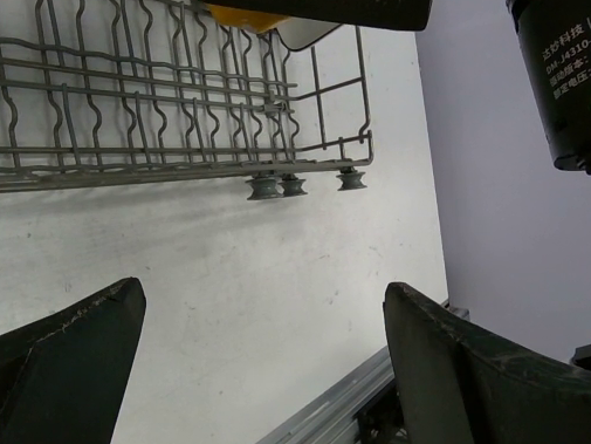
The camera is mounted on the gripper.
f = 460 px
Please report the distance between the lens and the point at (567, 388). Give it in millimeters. 61 mm
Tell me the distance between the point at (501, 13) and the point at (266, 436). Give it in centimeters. 71.3 cm
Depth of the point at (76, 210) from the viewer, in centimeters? 32.8 cm
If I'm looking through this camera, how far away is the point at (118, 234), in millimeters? 353 mm
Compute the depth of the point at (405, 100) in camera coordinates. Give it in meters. 0.746 m
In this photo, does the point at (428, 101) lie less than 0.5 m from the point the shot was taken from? No
